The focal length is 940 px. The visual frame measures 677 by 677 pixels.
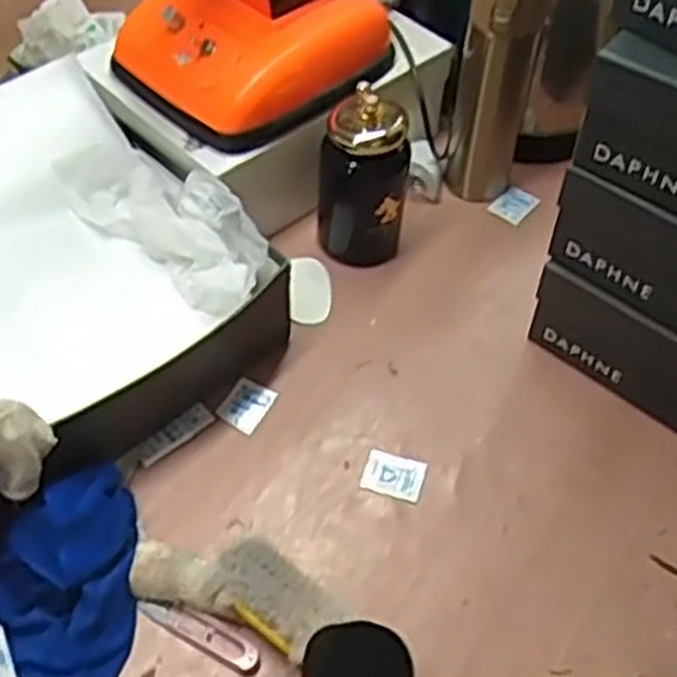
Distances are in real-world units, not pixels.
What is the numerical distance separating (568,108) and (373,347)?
0.367m

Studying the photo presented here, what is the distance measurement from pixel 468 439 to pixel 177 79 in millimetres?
392

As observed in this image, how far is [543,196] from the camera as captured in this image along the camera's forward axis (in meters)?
0.950

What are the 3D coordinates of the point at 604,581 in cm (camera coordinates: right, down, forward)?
(19.1, 17.4, 68.2)

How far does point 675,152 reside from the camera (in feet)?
2.024

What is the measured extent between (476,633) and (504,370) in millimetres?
232

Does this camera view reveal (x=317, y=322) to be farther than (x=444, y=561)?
Yes

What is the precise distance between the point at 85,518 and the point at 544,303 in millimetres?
397

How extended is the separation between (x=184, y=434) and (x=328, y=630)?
8.47 inches

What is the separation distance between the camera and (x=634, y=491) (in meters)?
0.729

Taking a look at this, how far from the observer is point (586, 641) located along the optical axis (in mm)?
652

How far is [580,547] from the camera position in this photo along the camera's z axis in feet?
2.305

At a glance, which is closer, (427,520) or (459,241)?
(427,520)

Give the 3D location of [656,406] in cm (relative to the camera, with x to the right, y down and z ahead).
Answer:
(25.3, 5.4, 75.6)

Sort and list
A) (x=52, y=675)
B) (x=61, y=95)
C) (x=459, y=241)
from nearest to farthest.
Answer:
(x=52, y=675) < (x=61, y=95) < (x=459, y=241)

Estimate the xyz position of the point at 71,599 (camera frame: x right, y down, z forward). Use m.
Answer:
(-0.179, 0.175, 0.635)

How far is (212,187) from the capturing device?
2.459 feet

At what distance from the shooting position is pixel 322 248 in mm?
883

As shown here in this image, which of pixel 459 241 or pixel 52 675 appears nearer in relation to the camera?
pixel 52 675

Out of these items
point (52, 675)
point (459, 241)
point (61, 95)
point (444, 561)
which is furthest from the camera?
point (459, 241)

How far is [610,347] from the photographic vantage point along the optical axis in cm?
75.4

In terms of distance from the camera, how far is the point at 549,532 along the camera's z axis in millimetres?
709

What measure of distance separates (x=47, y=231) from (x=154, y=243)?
0.316 feet
